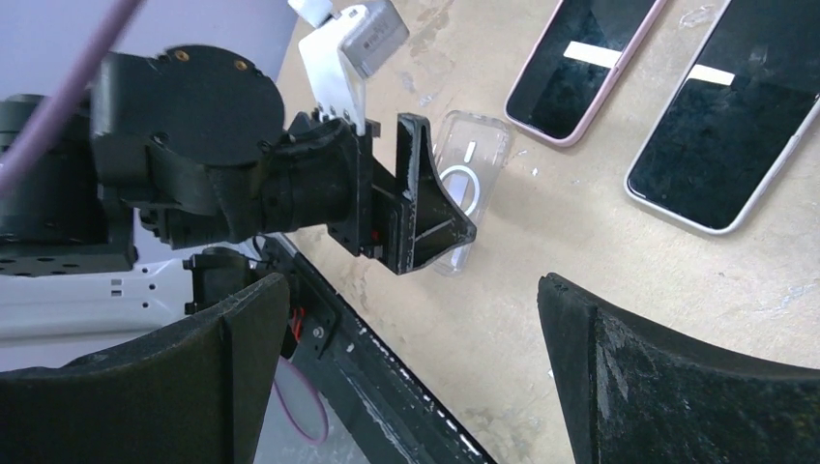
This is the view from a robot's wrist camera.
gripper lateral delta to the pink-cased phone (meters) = right: 0.115
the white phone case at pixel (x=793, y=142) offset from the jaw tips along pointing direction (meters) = 0.110
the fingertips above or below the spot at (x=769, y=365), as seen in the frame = above
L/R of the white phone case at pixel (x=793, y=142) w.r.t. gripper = right
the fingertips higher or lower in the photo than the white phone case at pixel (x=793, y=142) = lower
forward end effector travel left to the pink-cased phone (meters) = 0.182
